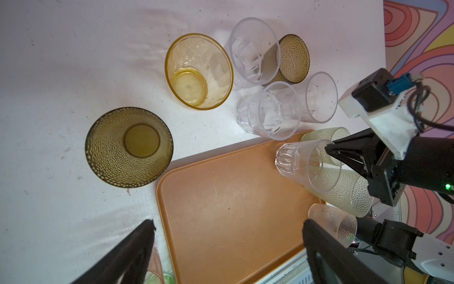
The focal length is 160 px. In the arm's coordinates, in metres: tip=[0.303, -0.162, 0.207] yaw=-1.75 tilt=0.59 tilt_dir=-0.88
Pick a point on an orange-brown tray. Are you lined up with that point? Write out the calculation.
Orange-brown tray: at (234, 210)
Spot straight below the gripper: (181, 169)
Offset right in the image ≈ 0.102 m
Offset up in the image ≈ -0.086 m
Image right, in the arm's axes = (cos(yaw), sin(yaw)) = (cos(-1.75), sin(-1.75)) = (-0.178, -0.984)
Image up, in the arm's axes = (-sin(yaw), cos(yaw)) = (0.984, -0.178)
Move = offset right * image right + offset up * image up = 0.102 * (-0.178, -0.984) + (-0.086) * (0.984, -0.178) = (-0.103, -0.085) m
Target = tip + move = (0.303, -0.162) + (-0.103, -0.085) = (0.200, -0.247) m
Length of the move = sqrt((-0.103)^2 + (-0.085)^2) = 0.134 m
Lined up (within 0.02 m)? 0.134 >= 0.02, so no
